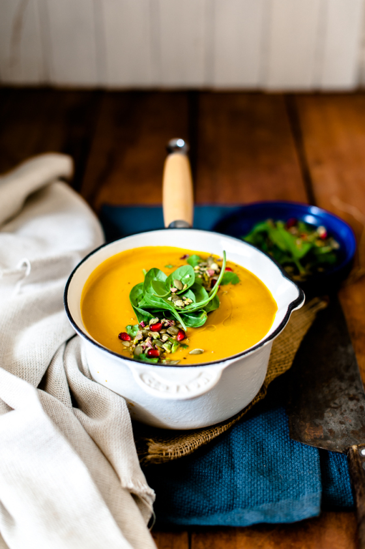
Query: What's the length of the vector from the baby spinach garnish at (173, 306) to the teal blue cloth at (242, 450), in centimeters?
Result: About 12.6cm
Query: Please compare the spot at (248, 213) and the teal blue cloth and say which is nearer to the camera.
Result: The teal blue cloth
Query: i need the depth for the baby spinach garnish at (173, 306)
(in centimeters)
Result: About 62.3cm
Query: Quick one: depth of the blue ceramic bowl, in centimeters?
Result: About 91.0cm
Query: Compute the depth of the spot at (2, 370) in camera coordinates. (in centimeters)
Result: About 62.8cm
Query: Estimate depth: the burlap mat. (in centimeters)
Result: About 63.2cm
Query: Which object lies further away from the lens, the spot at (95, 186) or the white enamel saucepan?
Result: The spot at (95, 186)
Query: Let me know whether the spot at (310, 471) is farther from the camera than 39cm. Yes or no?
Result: Yes
